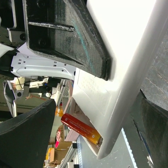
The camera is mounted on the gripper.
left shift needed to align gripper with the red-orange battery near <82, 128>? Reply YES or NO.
YES.

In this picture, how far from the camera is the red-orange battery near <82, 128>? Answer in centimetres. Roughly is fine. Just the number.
13

